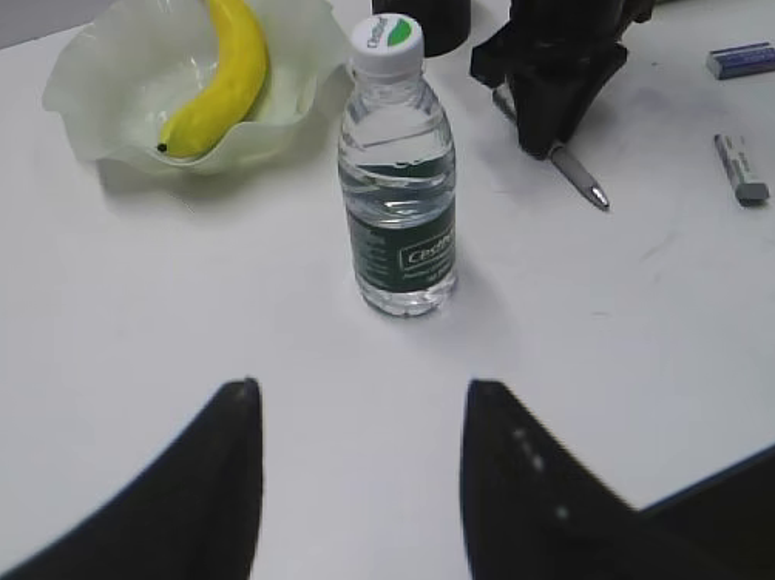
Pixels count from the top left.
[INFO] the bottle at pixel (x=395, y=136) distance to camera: 34.7cm
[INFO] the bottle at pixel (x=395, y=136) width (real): 5.6cm
